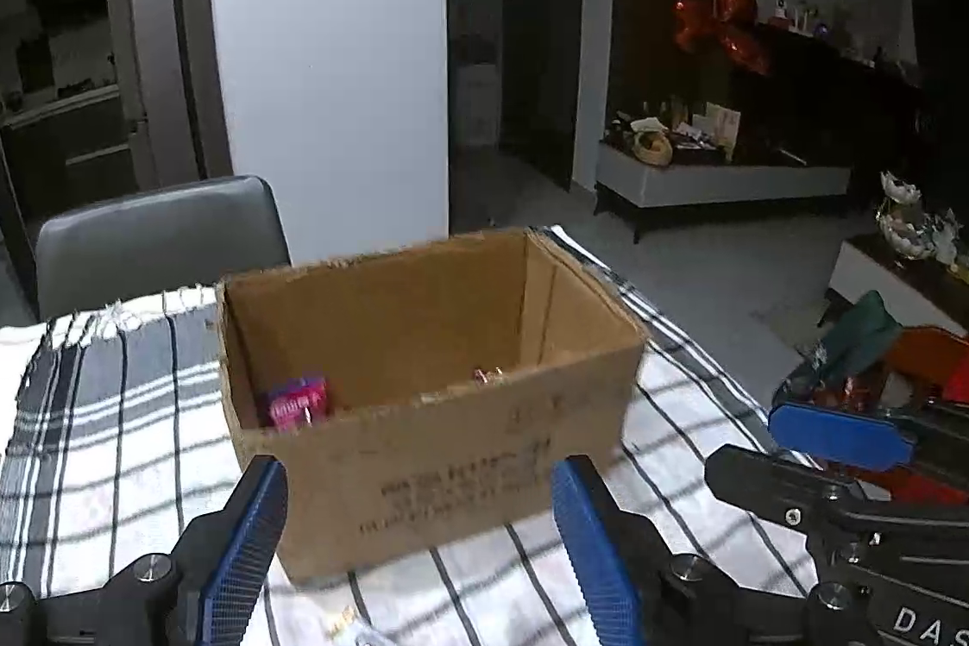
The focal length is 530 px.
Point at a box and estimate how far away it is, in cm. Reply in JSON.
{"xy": [424, 457], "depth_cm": 27.1}
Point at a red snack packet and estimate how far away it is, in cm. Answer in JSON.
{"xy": [304, 403], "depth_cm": 38.9}
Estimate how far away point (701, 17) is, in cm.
199.9
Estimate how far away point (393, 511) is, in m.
0.29
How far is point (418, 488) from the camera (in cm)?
28.7
